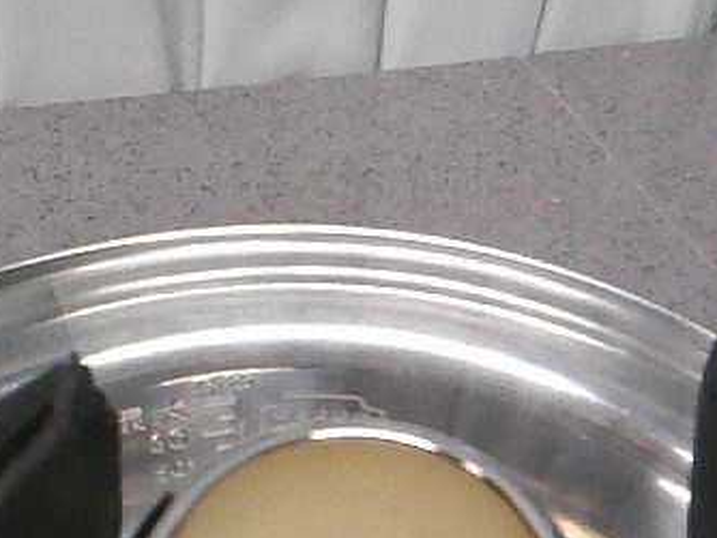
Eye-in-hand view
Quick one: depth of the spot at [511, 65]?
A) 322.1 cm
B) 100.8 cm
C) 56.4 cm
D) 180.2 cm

C) 56.4 cm

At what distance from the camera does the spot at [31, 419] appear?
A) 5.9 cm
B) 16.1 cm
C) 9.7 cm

C) 9.7 cm

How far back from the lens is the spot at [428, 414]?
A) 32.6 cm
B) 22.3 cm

B) 22.3 cm

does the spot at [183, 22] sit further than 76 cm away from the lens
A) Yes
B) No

B) No

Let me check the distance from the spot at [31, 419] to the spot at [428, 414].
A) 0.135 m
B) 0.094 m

A) 0.135 m

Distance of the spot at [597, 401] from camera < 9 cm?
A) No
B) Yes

A) No

